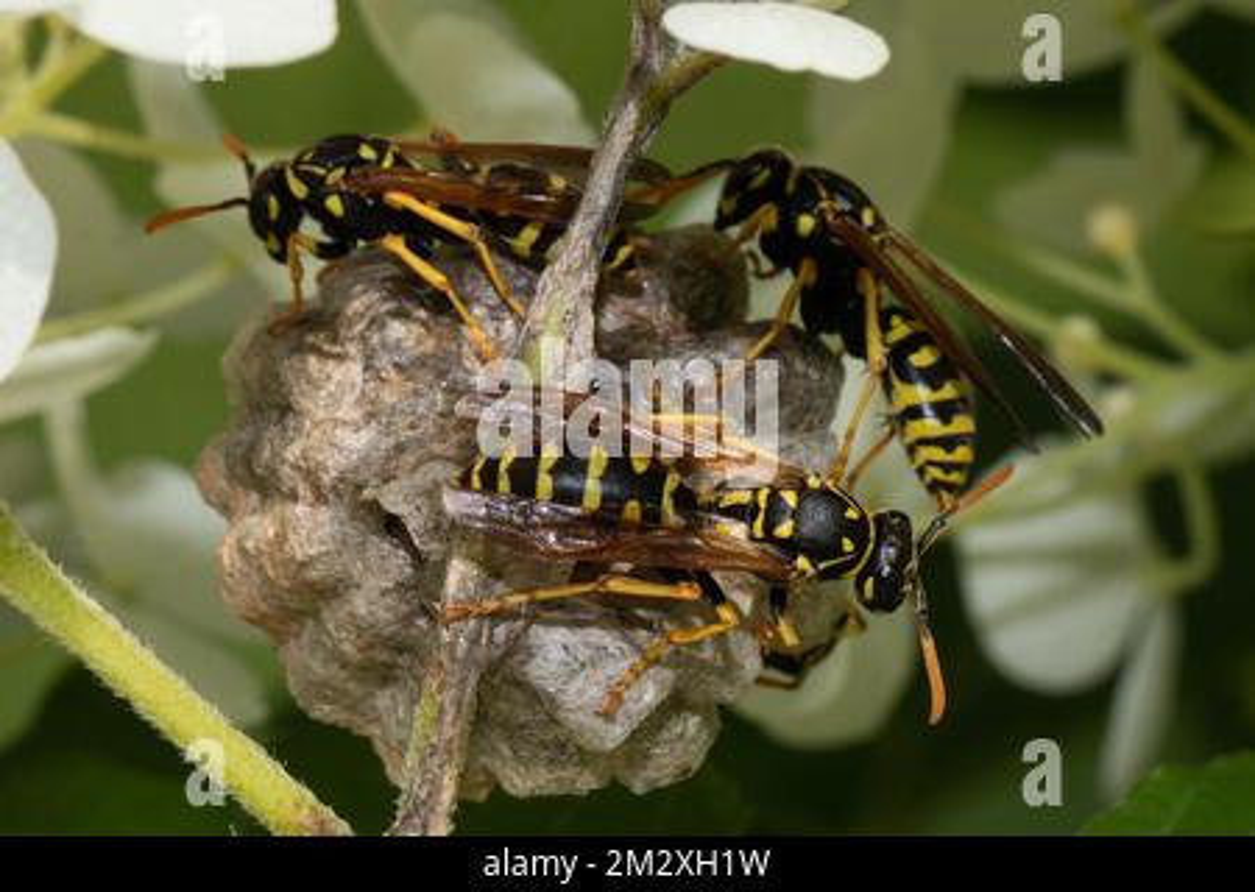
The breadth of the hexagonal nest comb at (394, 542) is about 2.2 cm.
